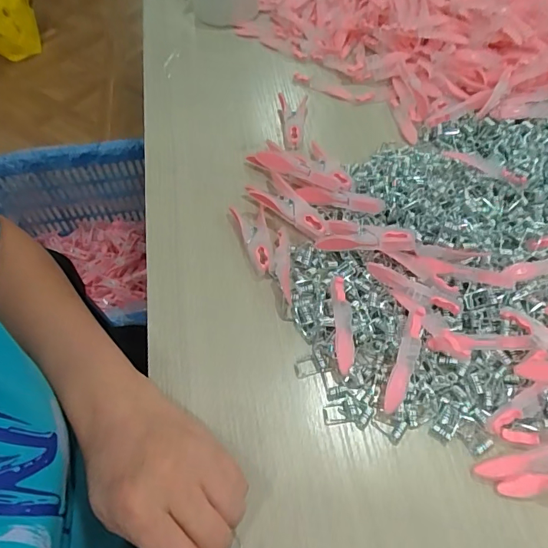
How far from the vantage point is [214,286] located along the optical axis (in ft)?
1.211

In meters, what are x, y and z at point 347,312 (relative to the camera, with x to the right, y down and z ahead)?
(0.057, 0.029, 0.333)

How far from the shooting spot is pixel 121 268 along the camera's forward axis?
3.227 ft

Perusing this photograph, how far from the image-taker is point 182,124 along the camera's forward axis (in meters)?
0.480

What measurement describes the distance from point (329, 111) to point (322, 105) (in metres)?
0.011

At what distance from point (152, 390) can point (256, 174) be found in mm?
234

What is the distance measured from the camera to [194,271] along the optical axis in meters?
0.378

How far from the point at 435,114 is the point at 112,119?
4.189 ft

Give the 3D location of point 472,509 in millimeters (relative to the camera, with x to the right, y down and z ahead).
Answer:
(128, 151, 277)

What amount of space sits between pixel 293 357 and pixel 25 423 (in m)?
0.178

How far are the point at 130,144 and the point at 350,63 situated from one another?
571mm

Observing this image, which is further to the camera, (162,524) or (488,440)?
(488,440)

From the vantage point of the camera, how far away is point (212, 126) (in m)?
0.479

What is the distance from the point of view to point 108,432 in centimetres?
25.6

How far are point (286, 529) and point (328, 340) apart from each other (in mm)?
128

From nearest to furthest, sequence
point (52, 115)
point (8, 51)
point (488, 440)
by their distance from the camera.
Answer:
point (488, 440) → point (52, 115) → point (8, 51)

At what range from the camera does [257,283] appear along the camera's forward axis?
366 millimetres

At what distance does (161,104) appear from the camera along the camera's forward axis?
49.4 centimetres

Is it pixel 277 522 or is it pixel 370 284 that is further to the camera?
pixel 370 284

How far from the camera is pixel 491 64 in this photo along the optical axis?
0.462 m

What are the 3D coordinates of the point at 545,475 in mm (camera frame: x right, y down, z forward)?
(174, 129, 277)

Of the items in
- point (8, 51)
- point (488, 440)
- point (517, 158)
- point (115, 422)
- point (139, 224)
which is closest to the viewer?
point (115, 422)
